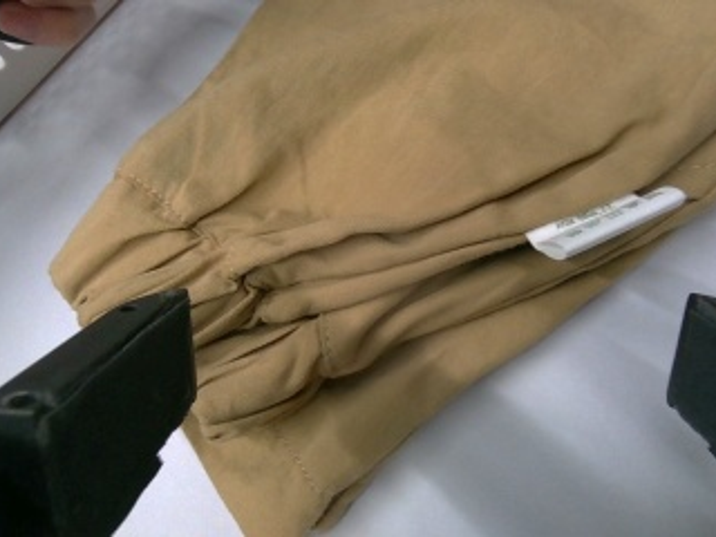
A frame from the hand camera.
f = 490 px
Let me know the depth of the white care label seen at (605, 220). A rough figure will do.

9 cm

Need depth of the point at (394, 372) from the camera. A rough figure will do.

12 cm

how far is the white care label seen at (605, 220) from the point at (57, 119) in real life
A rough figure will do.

27 cm

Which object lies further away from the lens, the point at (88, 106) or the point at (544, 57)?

The point at (88, 106)

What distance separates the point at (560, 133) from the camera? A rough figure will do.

11 cm

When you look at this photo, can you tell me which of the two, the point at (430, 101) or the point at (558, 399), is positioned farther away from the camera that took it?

The point at (430, 101)

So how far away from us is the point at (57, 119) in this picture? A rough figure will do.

26 cm

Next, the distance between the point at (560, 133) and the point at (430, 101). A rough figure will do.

4 cm

